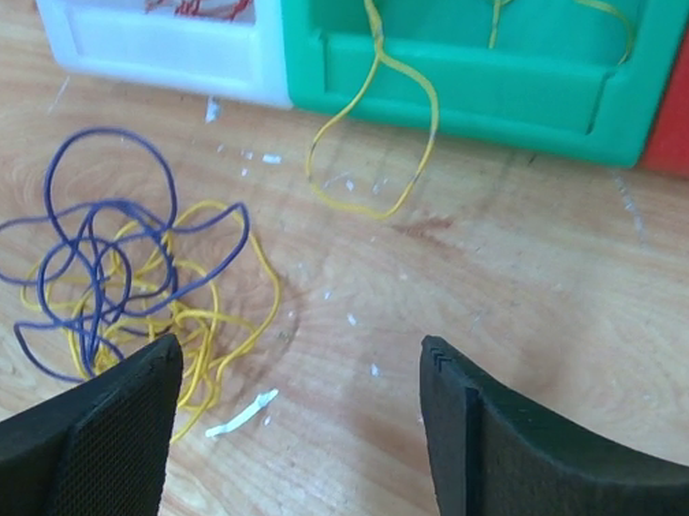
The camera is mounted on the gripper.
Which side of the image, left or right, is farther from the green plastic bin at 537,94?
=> left
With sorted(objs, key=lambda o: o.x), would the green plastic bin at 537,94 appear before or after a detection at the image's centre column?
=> after
